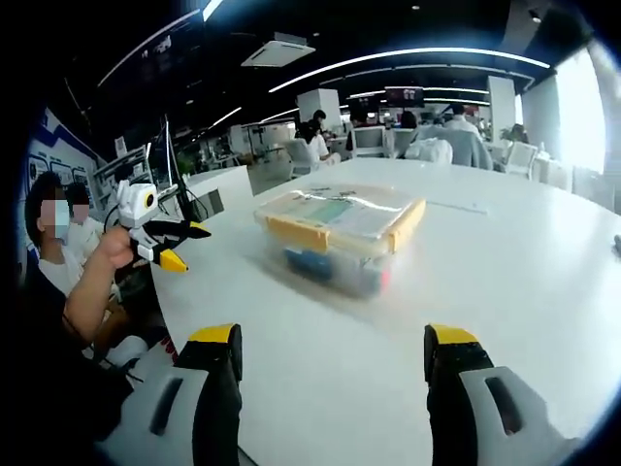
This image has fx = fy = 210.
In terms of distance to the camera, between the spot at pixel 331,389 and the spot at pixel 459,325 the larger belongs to the spot at pixel 459,325.
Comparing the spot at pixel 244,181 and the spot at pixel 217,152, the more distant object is the spot at pixel 217,152.
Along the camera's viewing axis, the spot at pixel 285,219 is 10 inches out.
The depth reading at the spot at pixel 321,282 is 11 inches.
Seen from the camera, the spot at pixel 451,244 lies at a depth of 12 inches.
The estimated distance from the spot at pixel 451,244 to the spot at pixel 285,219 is 11 inches.
